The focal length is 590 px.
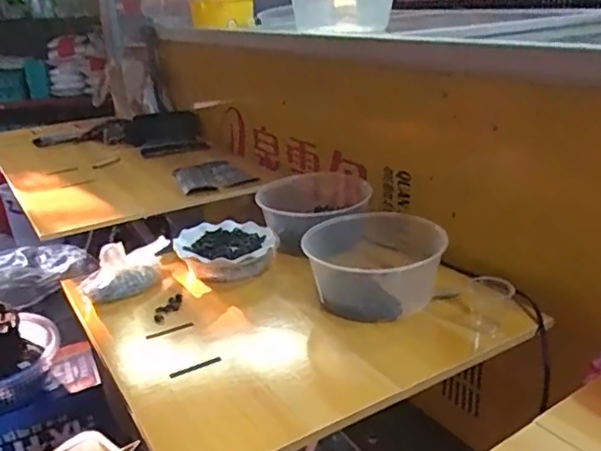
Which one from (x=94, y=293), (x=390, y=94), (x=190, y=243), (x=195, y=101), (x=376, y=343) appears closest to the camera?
(x=376, y=343)

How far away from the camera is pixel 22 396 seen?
4.098 ft

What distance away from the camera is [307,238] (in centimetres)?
103.5

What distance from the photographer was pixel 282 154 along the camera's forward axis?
5.382ft

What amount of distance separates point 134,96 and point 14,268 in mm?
811

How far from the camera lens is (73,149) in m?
2.08

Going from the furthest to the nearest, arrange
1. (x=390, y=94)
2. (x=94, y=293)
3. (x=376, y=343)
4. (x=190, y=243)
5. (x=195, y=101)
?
(x=195, y=101) > (x=390, y=94) > (x=190, y=243) > (x=94, y=293) > (x=376, y=343)

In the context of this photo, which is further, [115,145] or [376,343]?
[115,145]

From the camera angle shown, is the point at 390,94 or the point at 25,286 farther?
the point at 25,286

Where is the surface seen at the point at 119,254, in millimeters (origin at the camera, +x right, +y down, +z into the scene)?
(-330, 53, 1065)

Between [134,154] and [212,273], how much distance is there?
97.6 cm

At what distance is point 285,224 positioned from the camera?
116.5 centimetres

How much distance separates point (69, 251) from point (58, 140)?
41.3cm

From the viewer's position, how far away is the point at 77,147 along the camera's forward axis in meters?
2.09

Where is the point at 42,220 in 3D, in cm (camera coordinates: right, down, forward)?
(-56.9, -1.0, 129.0)

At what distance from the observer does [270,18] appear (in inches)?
84.97

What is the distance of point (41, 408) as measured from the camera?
1292mm

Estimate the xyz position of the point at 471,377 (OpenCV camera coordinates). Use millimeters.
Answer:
(341, 303, 1170)

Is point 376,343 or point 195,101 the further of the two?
point 195,101

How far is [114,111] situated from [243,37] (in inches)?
35.93

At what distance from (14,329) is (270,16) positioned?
1376 mm

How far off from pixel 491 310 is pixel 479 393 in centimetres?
36.1

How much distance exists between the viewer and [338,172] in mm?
1395
